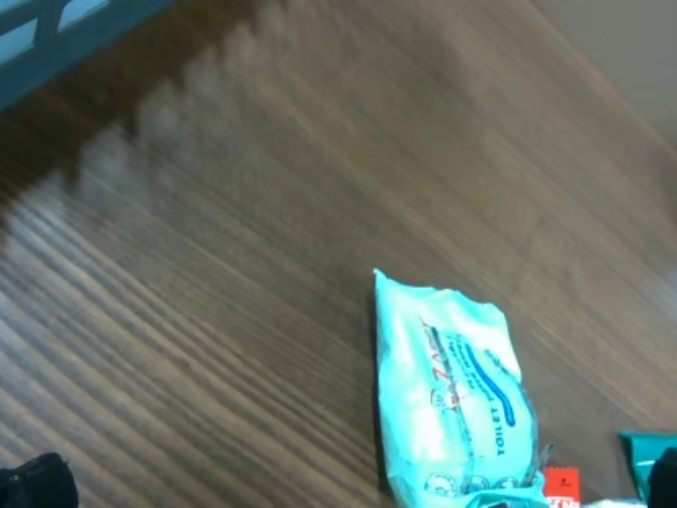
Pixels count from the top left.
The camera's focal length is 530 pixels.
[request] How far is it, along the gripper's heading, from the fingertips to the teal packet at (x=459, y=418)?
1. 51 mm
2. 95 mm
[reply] 2
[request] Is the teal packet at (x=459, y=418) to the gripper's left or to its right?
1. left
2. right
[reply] 2
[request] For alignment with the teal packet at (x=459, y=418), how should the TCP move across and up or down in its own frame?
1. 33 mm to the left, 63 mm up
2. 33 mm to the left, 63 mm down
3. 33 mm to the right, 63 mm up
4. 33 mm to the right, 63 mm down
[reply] 4
